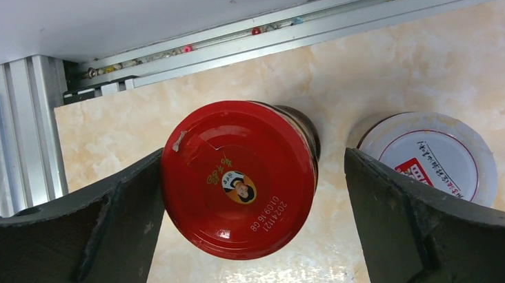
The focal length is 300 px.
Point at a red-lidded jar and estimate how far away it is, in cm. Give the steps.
Position in the image: (241, 153)
Edges: (232, 259), (245, 101)
Apparent span = sqrt((245 - 232)^2 + (259 - 101)^2) = 159 px
Real span ≈ 6.4 cm
Distance from the camera = focal length * real span / apparent span = 300 * 6.4 / 159 = 12.1 cm
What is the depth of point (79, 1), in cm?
21.3
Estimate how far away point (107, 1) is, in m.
0.22
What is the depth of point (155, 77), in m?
0.30
